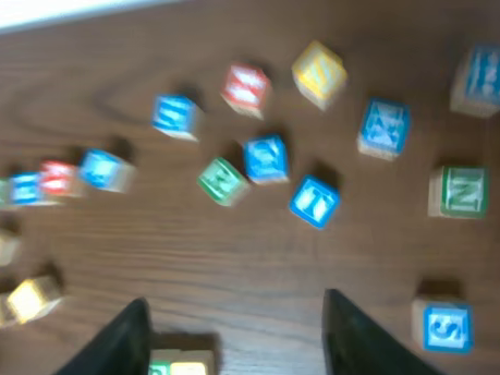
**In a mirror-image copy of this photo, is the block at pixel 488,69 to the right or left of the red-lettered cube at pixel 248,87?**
Left.

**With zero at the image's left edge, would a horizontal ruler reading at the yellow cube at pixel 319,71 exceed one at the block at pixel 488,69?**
No.

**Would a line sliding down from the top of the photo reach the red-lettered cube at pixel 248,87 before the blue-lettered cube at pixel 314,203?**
Yes.

